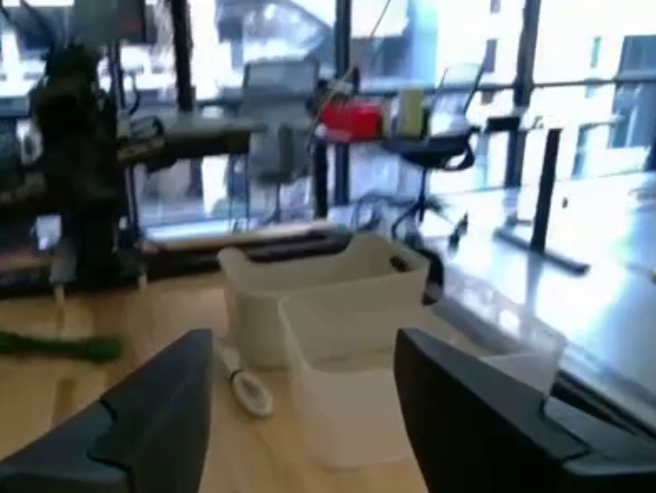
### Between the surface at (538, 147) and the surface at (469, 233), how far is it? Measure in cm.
It comes to 127.0 centimetres.

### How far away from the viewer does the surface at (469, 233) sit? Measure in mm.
Somewhere near 3738 millimetres.

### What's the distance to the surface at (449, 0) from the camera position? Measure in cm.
Somewhere near 408.4 centimetres.

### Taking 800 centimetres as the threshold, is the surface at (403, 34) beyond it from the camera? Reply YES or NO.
NO.

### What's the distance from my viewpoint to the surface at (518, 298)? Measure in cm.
About 278.1 centimetres from the camera.

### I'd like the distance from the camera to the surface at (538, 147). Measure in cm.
Somewhere near 452.6 centimetres.

